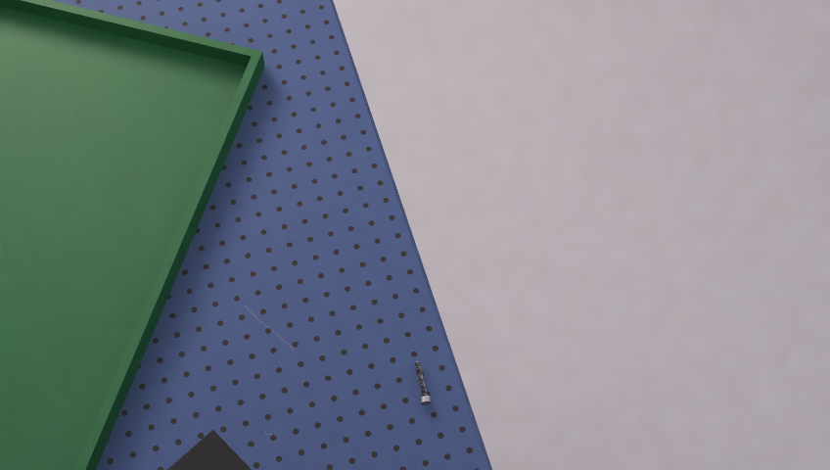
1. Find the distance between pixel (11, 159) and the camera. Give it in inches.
29
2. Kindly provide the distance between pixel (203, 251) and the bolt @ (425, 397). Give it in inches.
6
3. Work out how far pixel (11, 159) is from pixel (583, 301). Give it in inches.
36
